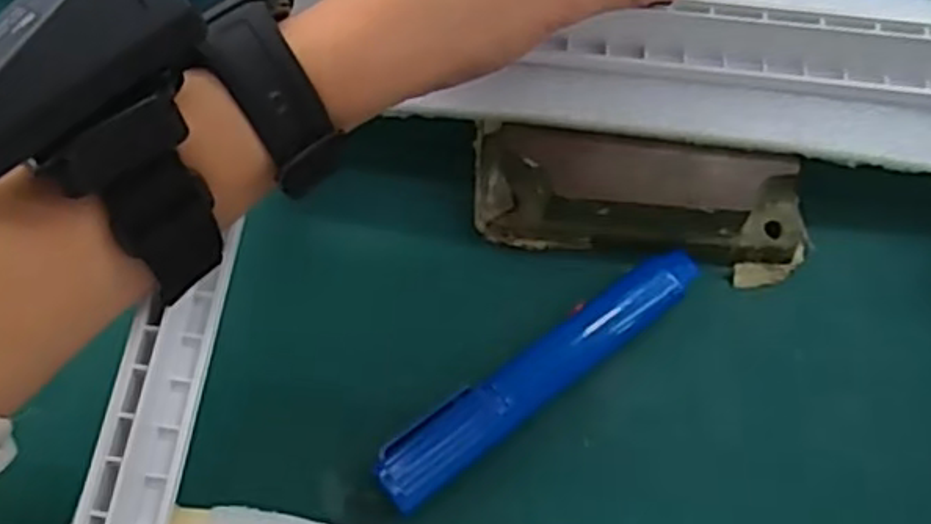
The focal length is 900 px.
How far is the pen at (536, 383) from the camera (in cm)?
32.4
